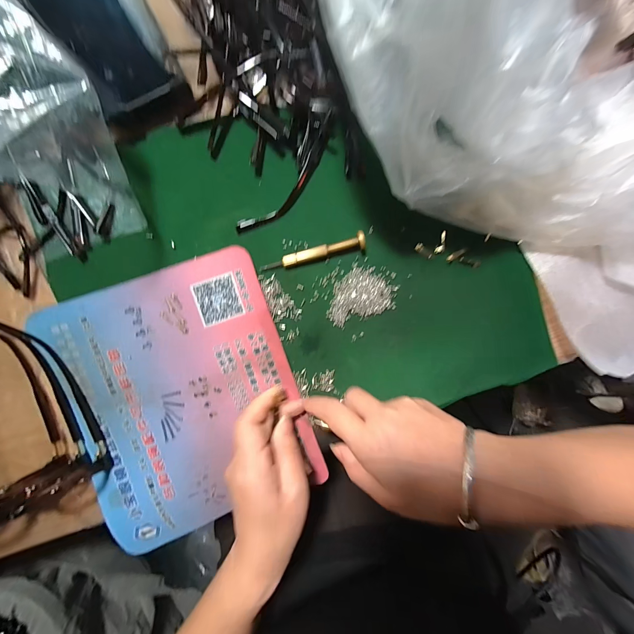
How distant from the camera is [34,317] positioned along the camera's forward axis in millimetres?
233

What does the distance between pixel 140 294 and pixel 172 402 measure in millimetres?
99

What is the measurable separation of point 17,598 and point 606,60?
0.89 metres

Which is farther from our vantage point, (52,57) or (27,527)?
(27,527)

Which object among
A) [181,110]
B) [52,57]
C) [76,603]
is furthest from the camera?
[76,603]

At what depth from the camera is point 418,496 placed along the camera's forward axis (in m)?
0.16

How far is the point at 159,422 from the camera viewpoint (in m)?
0.25

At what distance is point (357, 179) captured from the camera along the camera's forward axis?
0.26m

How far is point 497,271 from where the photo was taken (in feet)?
0.87

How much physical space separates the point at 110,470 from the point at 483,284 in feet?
1.25

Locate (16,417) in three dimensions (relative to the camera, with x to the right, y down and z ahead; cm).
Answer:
(-26.1, 8.7, 24.3)

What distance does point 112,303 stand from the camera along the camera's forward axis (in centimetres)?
24.0

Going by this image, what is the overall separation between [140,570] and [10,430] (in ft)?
1.39

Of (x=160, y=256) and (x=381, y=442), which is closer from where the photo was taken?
(x=381, y=442)

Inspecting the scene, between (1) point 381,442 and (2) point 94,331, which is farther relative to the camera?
(2) point 94,331

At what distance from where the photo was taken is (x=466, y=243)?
0.26 m

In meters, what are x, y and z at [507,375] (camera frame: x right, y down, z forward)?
(0.184, 0.057, 0.270)

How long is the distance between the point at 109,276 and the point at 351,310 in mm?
213

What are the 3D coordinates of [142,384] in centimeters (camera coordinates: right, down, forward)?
(-15.3, 5.9, 24.6)

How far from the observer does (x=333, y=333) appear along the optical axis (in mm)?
260

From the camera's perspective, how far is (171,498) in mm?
252

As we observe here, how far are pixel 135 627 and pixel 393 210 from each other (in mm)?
727

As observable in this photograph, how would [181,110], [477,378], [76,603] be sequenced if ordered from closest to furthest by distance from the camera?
[181,110] → [477,378] → [76,603]
